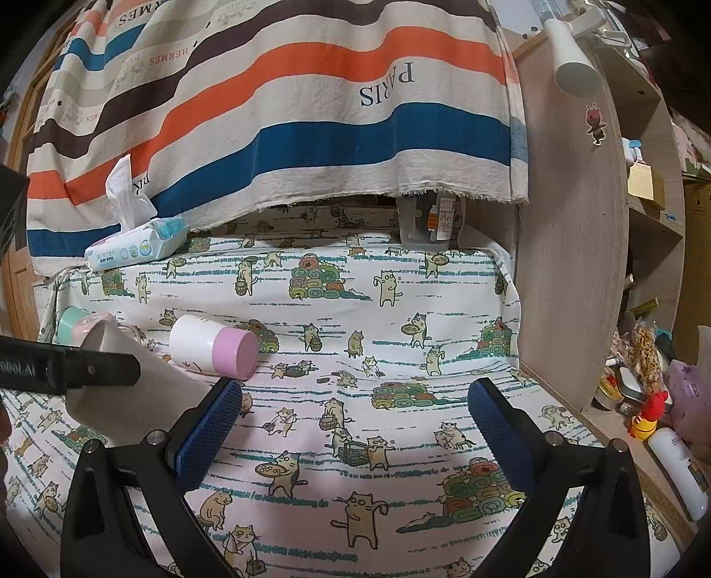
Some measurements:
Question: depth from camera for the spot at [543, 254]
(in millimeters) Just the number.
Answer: 303

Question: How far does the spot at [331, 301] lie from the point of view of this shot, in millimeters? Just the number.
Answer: 374

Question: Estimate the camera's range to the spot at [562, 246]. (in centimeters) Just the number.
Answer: 26.2

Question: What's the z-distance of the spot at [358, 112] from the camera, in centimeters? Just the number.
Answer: 33.5

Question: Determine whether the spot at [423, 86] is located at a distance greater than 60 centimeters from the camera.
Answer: No.

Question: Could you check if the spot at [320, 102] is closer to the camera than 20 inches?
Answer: Yes.

